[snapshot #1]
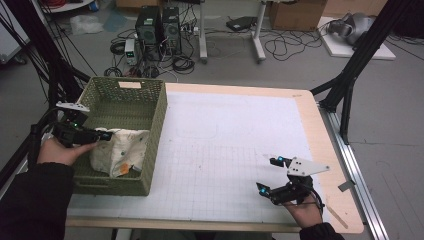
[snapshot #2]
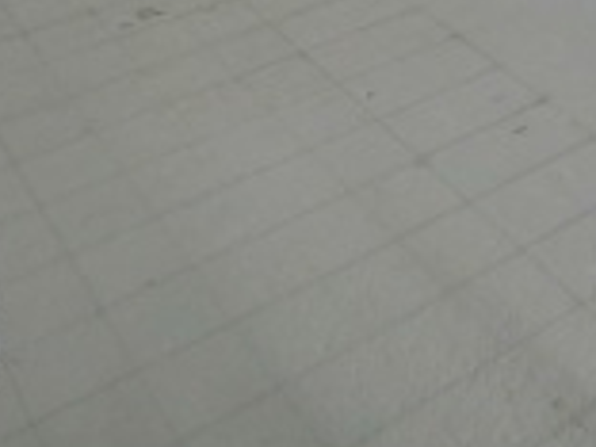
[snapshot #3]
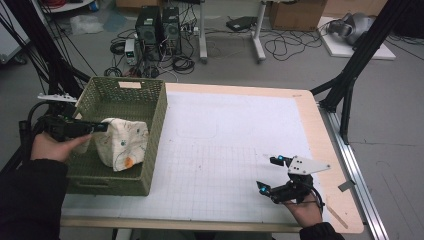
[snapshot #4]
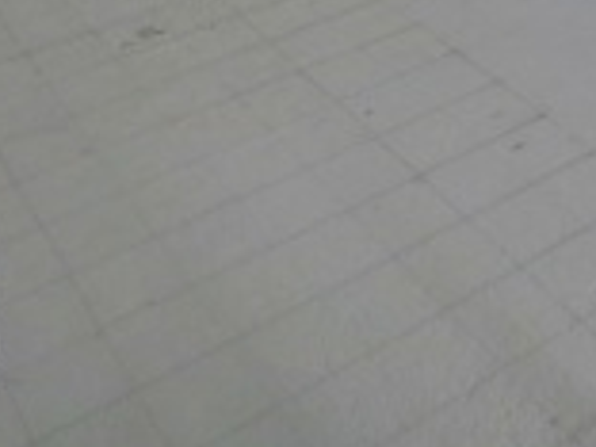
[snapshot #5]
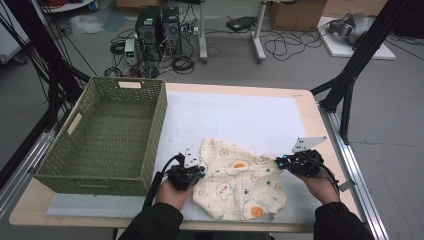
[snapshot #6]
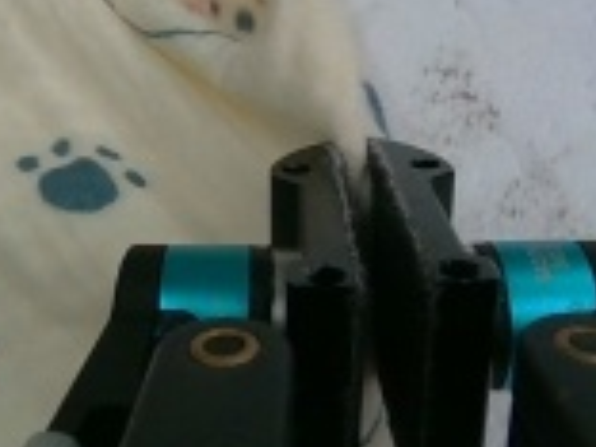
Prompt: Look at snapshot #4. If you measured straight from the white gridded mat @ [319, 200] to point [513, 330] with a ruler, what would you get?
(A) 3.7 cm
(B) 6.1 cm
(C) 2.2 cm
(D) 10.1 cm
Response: (B) 6.1 cm

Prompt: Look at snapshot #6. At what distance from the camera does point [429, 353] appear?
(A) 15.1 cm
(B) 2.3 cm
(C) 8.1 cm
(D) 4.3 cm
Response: (C) 8.1 cm

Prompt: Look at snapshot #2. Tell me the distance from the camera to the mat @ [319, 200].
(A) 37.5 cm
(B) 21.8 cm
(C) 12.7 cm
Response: (B) 21.8 cm

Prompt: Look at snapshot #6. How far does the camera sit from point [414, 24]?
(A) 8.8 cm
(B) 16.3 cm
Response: (B) 16.3 cm

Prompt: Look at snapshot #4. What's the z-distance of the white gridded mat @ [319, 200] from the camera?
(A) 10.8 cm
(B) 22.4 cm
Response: (B) 22.4 cm

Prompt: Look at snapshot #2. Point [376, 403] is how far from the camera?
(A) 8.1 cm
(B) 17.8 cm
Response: (B) 17.8 cm

